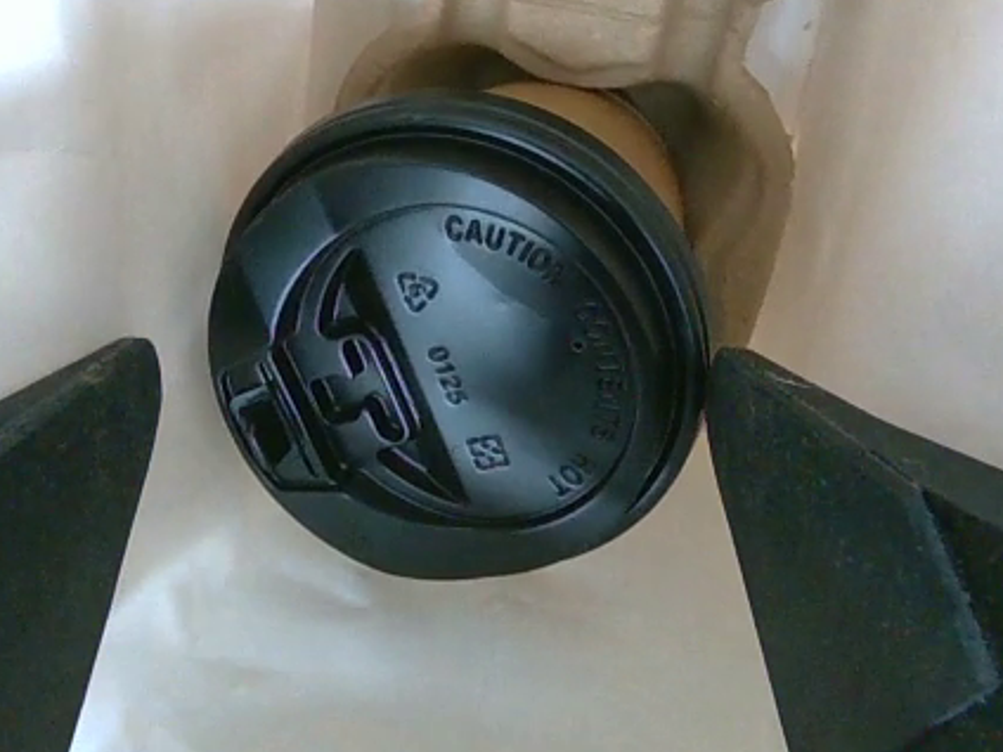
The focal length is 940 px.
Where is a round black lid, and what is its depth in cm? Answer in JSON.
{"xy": [460, 344], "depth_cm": 12.6}
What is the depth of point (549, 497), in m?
0.129
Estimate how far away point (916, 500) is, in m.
0.084
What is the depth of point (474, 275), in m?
0.123
